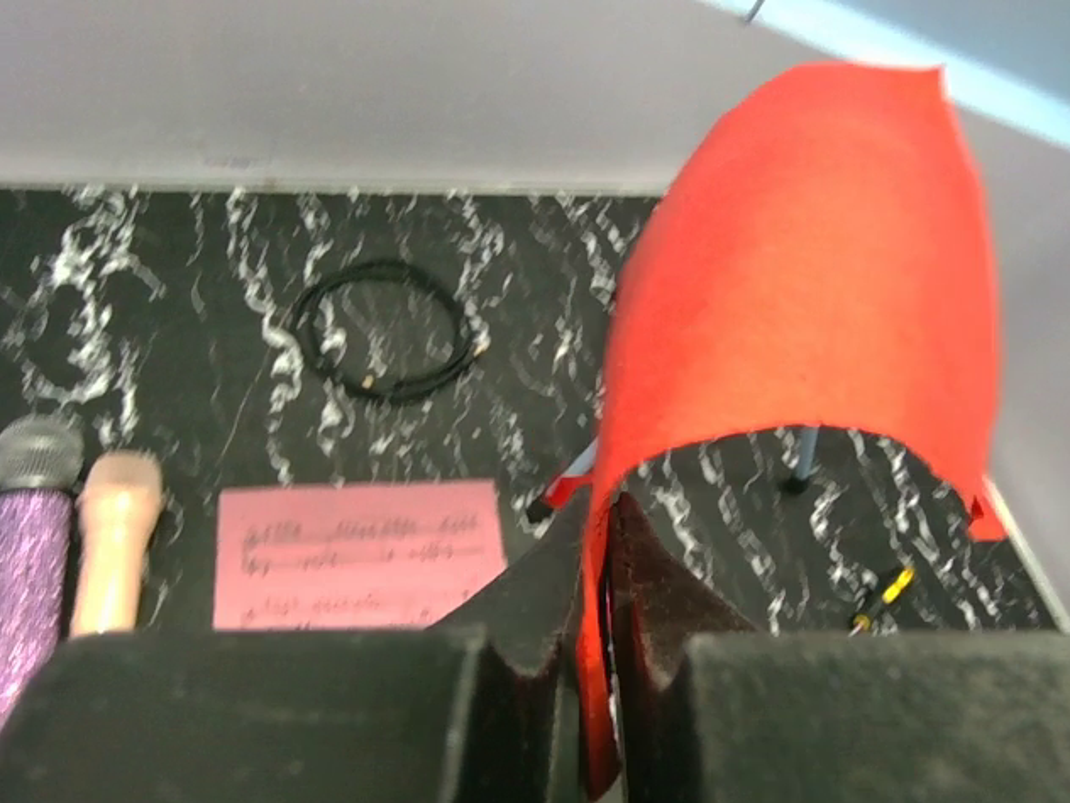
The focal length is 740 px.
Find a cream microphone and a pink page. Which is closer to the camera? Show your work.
Cream microphone: at (119, 500), depth ≈ 48.1 cm
Pink page: at (347, 558), depth ≈ 55.7 cm
Depths: 48.1 < 55.7
Answer: cream microphone
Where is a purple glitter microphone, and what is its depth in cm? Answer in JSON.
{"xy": [34, 466], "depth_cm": 47.2}
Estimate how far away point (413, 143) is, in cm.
74.6
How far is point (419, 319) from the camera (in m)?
0.687
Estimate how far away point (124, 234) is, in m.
0.624
